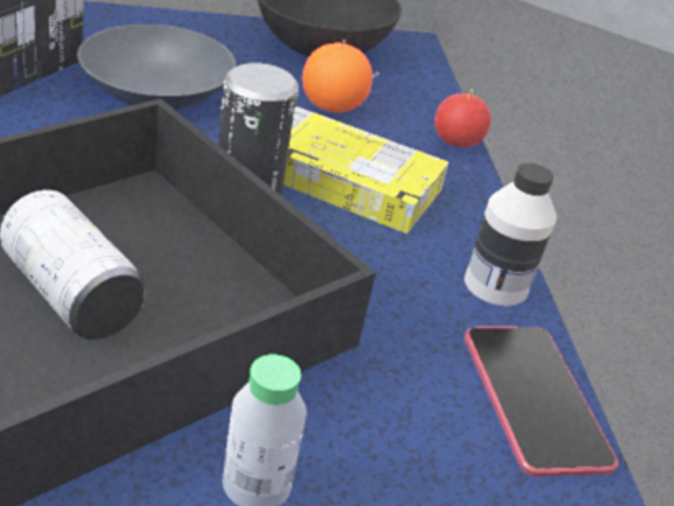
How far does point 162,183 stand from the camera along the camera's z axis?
89.0cm

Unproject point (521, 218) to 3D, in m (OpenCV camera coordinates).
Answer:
(0.150, -0.028, 0.780)

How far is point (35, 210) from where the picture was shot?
28.22 inches

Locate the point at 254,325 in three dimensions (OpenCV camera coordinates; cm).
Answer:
(-5.7, 5.0, 64.2)

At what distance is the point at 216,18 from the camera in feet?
4.003

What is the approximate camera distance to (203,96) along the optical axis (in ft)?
3.214

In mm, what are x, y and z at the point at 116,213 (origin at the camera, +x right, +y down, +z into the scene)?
(-201, -36, 840)

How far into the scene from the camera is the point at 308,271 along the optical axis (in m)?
0.762

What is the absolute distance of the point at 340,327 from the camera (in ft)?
2.361

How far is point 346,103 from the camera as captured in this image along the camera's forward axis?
103.3 cm

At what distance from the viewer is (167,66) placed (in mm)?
1076

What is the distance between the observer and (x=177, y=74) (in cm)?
106.9

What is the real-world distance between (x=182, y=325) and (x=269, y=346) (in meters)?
0.099
